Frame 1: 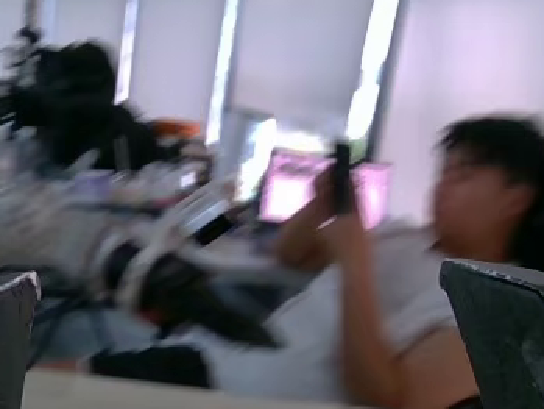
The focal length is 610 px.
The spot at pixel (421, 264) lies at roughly 103.2 centimeters from the camera.
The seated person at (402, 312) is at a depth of 100.3 centimeters.
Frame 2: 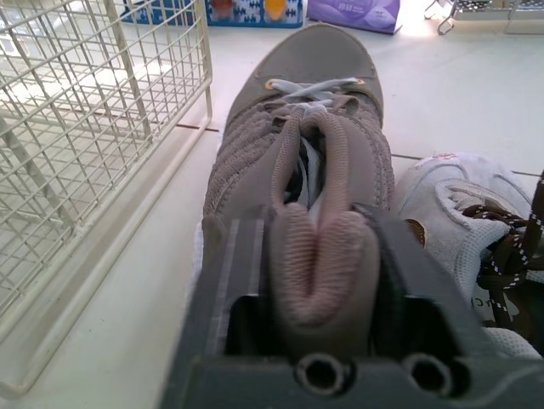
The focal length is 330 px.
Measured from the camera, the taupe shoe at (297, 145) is 10.2 centimeters away.
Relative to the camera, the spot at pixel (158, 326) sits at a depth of 15.0 centimeters.
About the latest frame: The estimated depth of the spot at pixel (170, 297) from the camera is 16.0 centimeters.
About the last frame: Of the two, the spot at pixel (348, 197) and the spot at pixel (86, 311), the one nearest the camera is the spot at pixel (348, 197).
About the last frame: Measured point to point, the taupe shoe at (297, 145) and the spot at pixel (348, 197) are 2.6 centimeters apart.
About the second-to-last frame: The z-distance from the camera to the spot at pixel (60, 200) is 45.4 centimeters.
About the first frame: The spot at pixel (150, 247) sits 43.6 centimeters from the camera.
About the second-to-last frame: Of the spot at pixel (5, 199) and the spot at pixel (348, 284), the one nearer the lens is the spot at pixel (5, 199).
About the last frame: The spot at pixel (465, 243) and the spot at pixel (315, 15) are 38.0 centimeters apart.
